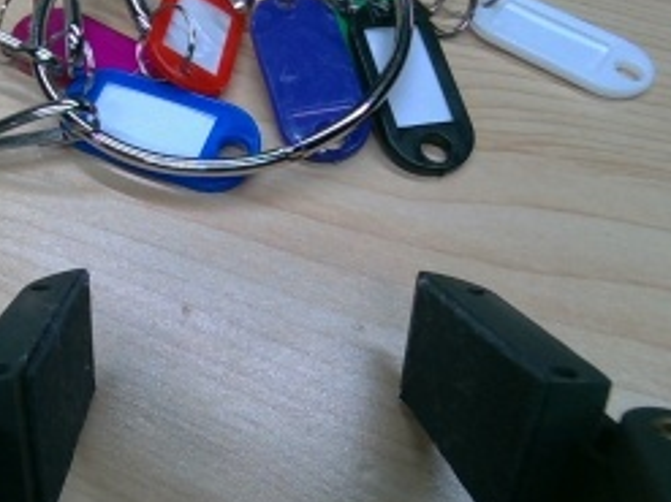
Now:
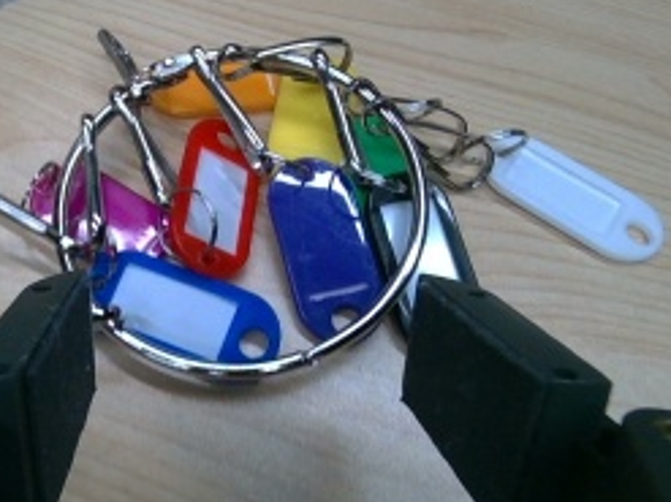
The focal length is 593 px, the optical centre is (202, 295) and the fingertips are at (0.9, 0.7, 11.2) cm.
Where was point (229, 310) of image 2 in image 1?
[207, 122]
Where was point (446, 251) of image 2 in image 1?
[435, 82]
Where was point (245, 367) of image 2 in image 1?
[223, 162]
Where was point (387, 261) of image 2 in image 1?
[371, 81]
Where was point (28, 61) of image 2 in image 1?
out of view
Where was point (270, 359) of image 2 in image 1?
[248, 157]
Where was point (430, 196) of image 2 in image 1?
[414, 26]
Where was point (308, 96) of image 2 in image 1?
out of view
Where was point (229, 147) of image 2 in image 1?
out of view
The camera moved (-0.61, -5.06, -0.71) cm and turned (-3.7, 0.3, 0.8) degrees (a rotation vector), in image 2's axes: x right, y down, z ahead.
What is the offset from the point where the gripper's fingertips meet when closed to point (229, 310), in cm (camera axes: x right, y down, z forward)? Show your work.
Same point in image 1: (207, 122)
Lens distortion: small
With the camera's turn undone = (207, 122) rotated by (3.7, -0.3, -0.8) degrees = (201, 80)
Shift in y = 80 - 310 = -230 px
Pixels from centre = 80 - 295 = -215 px
Depth = (focal length * move down - pixels from centre * move ahead) / shift = (593 * (-5.06) - (-215) * (-0.71)) / (-230) = (-3000.58 - 152.65) / (-230) = -3153.23 / (-230) = 13.7 cm
Right of the camera = (x - centre x) * depth / focal length = (229 - 202) * 13.7 / 593 = 0.6 cm
Down from the camera = (y - centre y) * depth / focal length = (310 - 295) * 13.7 / 593 = 0.3 cm
From the fingertips = (right, down, depth) - fingertips = (0.6, 0.3, 13.7) - (0.9, 0.7, 11.2) = (-0.3, -0.4, 2.5) cm
Would closing now pinch that exact spot? no
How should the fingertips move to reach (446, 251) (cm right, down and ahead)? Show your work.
Same point in image 1: (435, 82)
Lens distortion: small
With the camera's turn undone = (435, 82) rotated by (3.7, -0.3, -0.8) degrees = (434, 35)
Shift in y = 35 - 251 = -216 px
Pixels from centre = 35 - 295 = -260 px
Depth = (focal length * move down - pixels from centre * move ahead) / shift = (593 * (-5.06) - (-260) * (-0.71)) / (-216) = (-3000.58 - 184.6) / (-216) = -3185.18 / (-216) = 14.7 cm
Right of the camera = (x - centre x) * depth / focal length = (446 - 202) * 14.7 / 593 = 6.0 cm
Down from the camera = (y - centre y) * depth / focal length = (251 - 295) * 14.7 / 593 = -1.1 cm
From the fingertips = (right, down, depth) - fingertips = (6.0, -1.1, 14.7) - (0.9, 0.7, 11.2) = (5.1, -1.8, 3.5) cm
Would closing now pinch that exact spot? no
